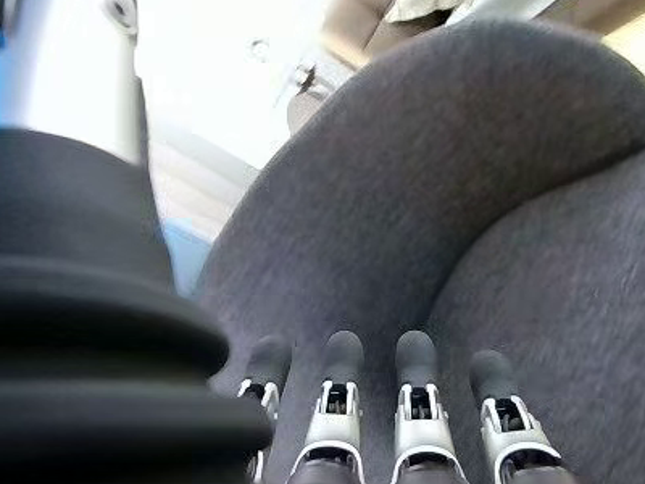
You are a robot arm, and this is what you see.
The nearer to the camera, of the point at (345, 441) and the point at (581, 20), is the point at (345, 441).
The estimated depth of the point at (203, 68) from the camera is 187.4cm.
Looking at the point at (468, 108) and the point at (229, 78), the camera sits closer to the point at (468, 108).
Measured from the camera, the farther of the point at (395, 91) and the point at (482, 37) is the point at (395, 91).
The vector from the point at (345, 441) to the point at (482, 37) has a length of 66.5cm.
